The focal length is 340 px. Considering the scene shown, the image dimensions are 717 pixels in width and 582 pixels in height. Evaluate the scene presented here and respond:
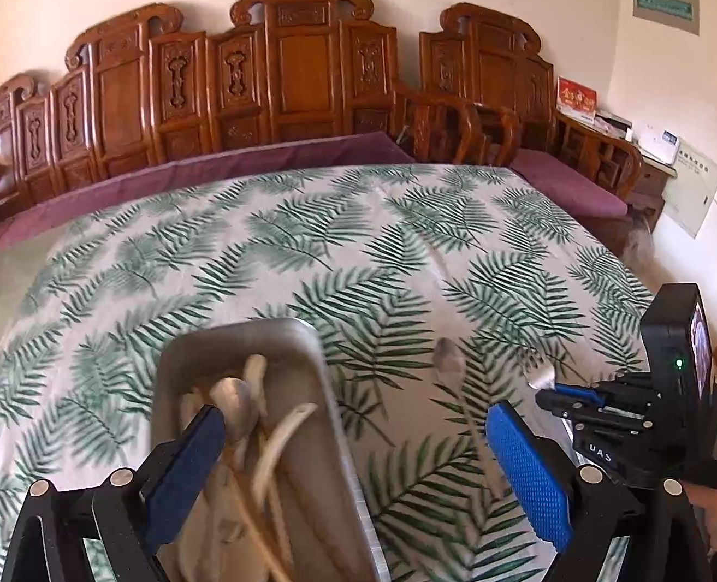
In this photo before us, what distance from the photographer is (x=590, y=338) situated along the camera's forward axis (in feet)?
1.024

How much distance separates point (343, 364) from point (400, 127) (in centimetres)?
109.6

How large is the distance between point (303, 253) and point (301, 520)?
0.296 metres

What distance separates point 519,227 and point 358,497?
0.468 m

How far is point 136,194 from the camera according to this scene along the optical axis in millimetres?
827

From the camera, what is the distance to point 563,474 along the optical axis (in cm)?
6.7

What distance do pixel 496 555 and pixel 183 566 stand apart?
200 millimetres

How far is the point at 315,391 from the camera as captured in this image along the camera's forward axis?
0.254 metres

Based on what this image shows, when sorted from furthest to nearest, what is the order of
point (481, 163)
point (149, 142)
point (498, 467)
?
1. point (149, 142)
2. point (481, 163)
3. point (498, 467)

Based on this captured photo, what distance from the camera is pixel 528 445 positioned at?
3.27 inches

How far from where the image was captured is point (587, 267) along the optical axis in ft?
1.373

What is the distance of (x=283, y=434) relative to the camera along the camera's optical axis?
20.6cm

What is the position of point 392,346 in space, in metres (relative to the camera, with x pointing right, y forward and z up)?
(0.030, 0.298, -0.050)

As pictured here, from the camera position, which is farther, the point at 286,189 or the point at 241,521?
the point at 286,189

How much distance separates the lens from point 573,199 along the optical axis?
0.874 meters

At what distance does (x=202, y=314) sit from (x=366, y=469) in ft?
0.727

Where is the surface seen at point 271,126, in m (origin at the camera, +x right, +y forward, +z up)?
(-0.311, 1.086, 0.600)

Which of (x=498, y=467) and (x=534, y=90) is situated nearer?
(x=498, y=467)

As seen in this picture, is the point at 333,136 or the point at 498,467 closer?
the point at 498,467

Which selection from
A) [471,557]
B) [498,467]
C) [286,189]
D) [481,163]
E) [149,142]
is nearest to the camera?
[471,557]

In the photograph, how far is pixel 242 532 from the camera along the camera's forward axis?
158 millimetres

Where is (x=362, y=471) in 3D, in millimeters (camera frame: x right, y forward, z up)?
(3, 210, -126)

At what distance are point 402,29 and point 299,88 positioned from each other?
49.4 centimetres
